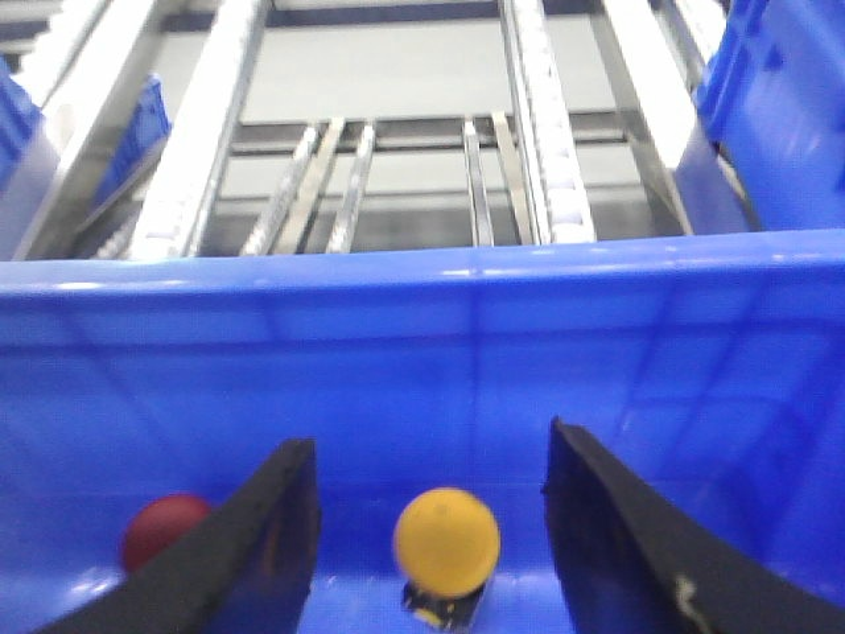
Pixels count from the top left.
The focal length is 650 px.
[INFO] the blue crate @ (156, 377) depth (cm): 25.0
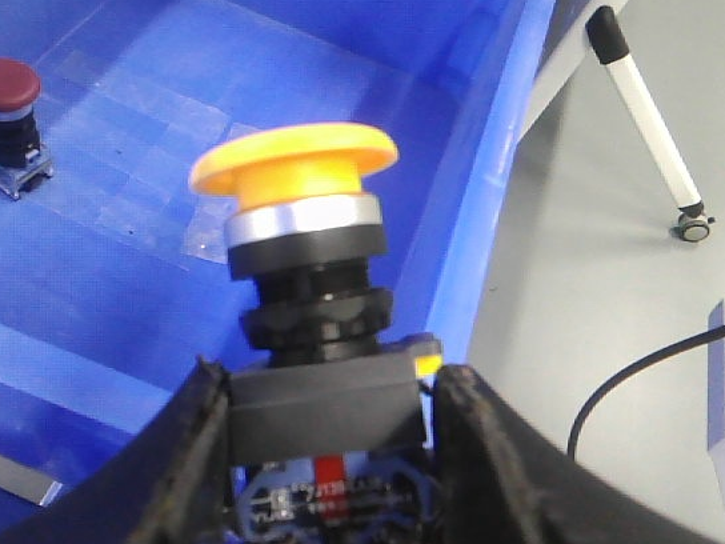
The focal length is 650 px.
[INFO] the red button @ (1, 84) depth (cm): 34.8
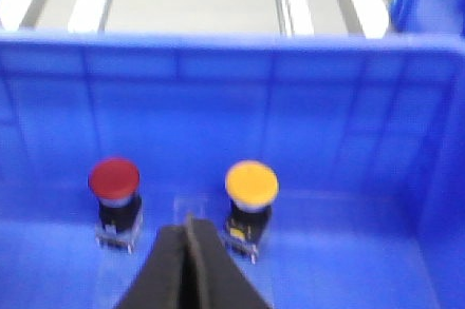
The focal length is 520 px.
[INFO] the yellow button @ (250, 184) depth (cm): 38.3
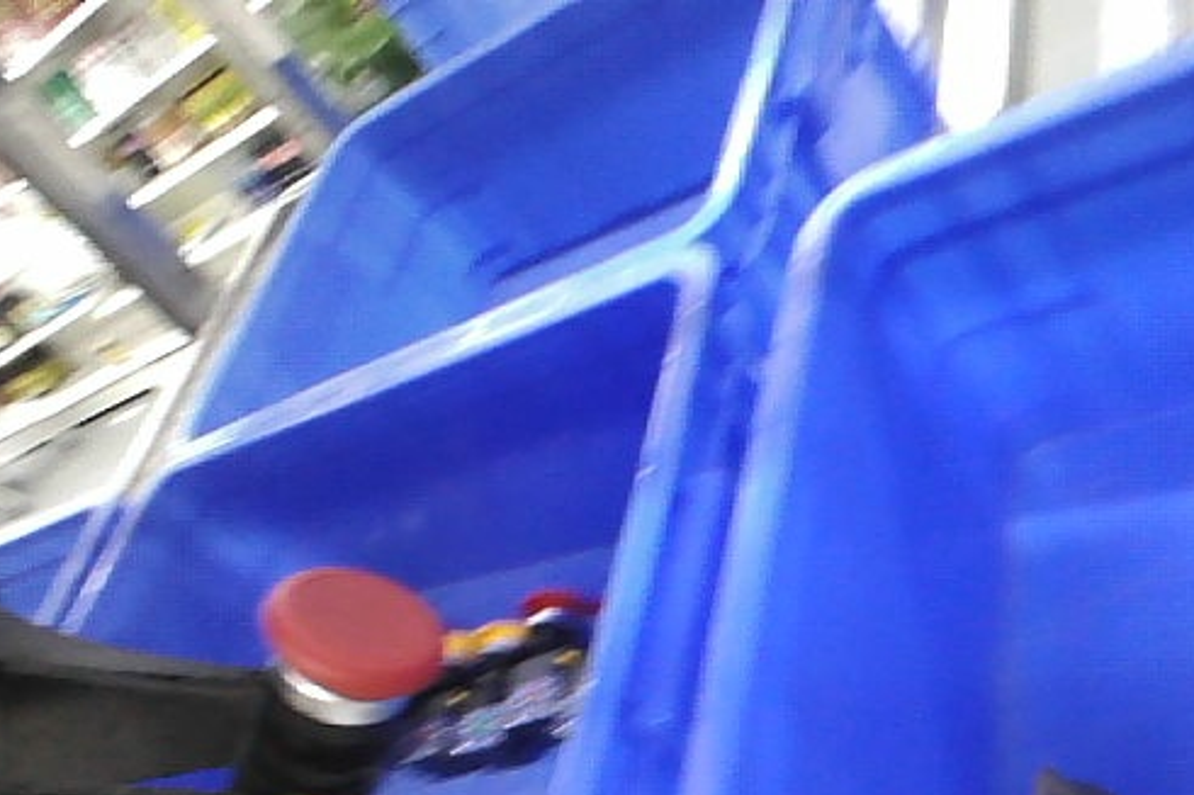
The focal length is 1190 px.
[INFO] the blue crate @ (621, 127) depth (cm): 83.9
